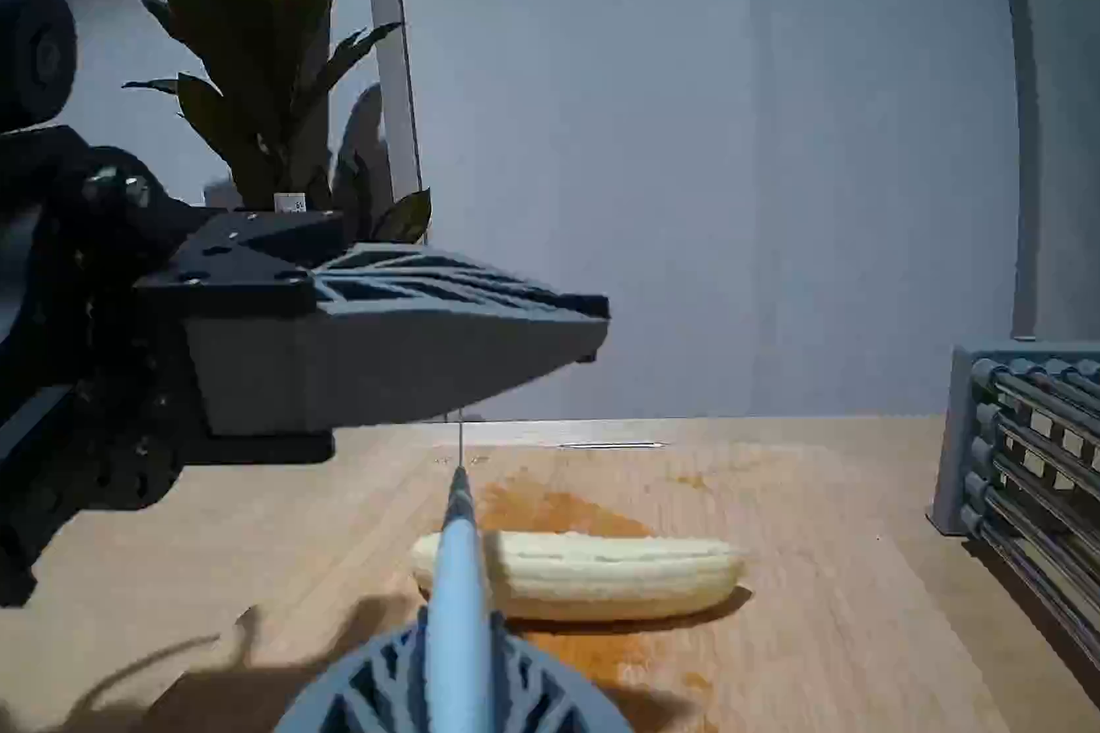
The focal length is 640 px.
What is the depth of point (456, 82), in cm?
147.1
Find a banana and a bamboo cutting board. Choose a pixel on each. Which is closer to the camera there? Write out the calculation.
Banana: pixel (544, 576), depth ≈ 21.5 cm
Bamboo cutting board: pixel (831, 686), depth ≈ 17.9 cm
Depths: 17.9 < 21.5
Answer: bamboo cutting board
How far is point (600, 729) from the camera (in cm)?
8.3
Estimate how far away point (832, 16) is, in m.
1.07
